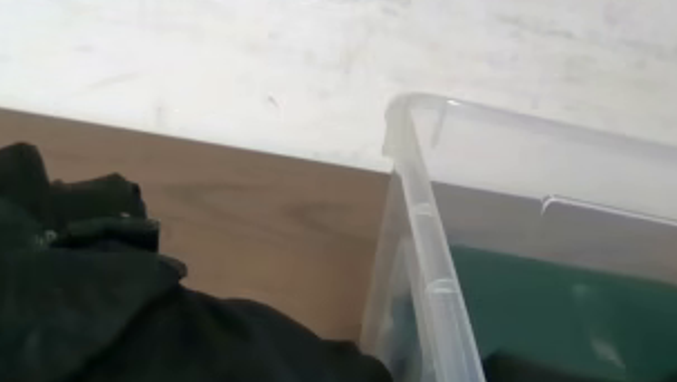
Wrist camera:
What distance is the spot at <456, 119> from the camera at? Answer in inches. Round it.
15 inches

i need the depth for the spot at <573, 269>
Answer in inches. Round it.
15 inches

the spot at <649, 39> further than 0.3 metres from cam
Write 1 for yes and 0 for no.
1

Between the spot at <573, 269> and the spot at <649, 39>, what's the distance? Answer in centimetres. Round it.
29 centimetres

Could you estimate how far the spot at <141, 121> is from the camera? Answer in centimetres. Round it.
60 centimetres

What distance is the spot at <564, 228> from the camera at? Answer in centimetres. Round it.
41 centimetres

